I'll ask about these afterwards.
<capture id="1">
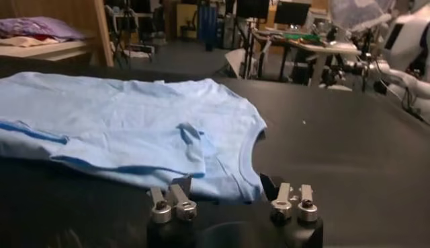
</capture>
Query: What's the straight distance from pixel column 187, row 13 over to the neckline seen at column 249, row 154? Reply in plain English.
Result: About 774.9 centimeters.
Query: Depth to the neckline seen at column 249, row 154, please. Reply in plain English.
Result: 29.0 centimeters from the camera.
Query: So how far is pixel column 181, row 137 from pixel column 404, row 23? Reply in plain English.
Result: Somewhere around 182.7 centimeters.
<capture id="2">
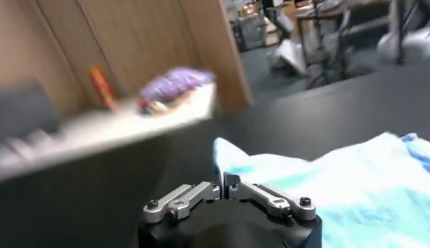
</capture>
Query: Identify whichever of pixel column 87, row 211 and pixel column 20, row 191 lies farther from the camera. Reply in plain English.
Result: I think pixel column 20, row 191.
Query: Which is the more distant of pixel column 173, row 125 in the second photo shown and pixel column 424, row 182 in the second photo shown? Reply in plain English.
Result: pixel column 173, row 125 in the second photo shown
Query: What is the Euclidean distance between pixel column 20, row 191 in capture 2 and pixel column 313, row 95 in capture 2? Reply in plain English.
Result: I get 77.2 centimeters.
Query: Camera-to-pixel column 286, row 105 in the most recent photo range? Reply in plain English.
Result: Looks like 53.2 centimeters.
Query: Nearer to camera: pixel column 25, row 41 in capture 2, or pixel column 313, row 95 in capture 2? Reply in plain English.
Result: Pixel column 313, row 95 in capture 2 is closest.
